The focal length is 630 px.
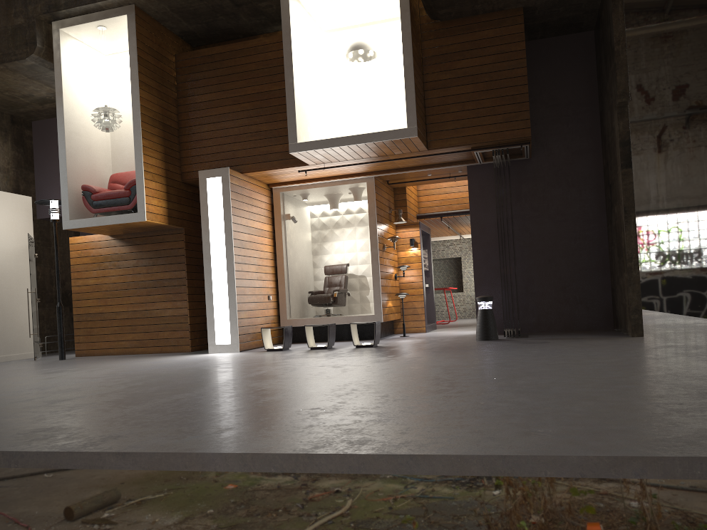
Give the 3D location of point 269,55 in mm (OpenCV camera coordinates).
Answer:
(-1448, -3591, 10994)

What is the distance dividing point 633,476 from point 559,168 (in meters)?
9.12

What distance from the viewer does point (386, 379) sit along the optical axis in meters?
5.56

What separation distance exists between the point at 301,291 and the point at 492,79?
5563 mm

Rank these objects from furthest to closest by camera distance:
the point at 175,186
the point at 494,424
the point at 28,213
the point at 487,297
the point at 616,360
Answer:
the point at 28,213, the point at 175,186, the point at 487,297, the point at 616,360, the point at 494,424

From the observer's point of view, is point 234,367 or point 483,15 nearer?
point 234,367

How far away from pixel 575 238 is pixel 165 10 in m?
7.88

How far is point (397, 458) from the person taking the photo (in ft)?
9.15

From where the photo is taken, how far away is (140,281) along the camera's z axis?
37.8 ft

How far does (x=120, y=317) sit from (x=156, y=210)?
2398 mm

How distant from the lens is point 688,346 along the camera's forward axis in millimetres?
6904

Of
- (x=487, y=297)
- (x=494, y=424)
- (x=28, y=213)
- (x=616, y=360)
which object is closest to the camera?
(x=494, y=424)

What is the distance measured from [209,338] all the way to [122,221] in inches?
93.0

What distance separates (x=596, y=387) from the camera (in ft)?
14.4

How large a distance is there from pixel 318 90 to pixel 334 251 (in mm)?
3777

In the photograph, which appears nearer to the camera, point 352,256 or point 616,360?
point 616,360

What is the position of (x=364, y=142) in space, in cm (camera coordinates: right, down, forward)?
(16, -182, 948)

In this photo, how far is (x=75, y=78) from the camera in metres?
11.1

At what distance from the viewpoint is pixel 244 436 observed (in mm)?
3392

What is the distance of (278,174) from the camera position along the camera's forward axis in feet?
37.1

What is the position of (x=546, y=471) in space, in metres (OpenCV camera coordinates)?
(0.81, 0.87, 2.61)

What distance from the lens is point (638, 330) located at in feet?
28.4

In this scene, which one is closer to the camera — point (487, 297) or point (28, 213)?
point (487, 297)
